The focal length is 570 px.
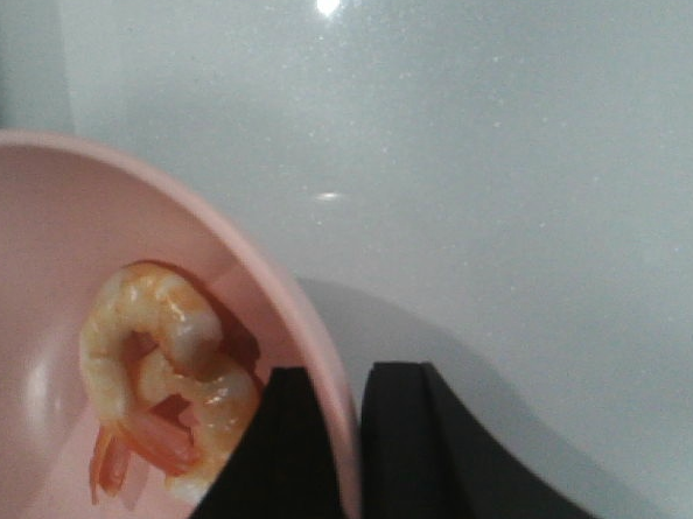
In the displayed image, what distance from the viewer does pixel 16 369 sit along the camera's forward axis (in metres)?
0.154

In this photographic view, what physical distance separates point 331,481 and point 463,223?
0.084 metres

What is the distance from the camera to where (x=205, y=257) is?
0.140m

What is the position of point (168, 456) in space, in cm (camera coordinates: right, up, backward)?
(-4.7, -5.3, -15.4)

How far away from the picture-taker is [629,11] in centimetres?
13.5

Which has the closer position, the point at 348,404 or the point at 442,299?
the point at 348,404

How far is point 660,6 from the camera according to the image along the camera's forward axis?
13.2 centimetres

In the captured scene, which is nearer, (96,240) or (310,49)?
(96,240)

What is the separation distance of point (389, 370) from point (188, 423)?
71 mm

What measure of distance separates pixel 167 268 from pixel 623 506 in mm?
123

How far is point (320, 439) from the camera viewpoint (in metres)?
0.092

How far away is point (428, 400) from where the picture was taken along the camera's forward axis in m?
0.100

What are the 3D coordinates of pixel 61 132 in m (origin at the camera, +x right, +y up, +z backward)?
(-0.098, 0.044, -0.198)

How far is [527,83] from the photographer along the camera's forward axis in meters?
0.143

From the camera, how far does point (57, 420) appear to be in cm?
16.0

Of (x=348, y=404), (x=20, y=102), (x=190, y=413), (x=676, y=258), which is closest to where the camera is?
(x=348, y=404)

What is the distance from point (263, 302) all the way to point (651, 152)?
9.8cm

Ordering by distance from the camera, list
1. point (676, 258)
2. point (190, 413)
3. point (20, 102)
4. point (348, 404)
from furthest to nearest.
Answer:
point (20, 102), point (190, 413), point (676, 258), point (348, 404)

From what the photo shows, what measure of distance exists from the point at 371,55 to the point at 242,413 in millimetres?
101

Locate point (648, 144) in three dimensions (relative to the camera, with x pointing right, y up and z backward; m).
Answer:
(0.069, 0.027, -0.133)

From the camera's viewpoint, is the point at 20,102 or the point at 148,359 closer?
the point at 148,359

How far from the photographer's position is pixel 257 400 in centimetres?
14.7

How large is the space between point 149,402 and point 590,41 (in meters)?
0.144
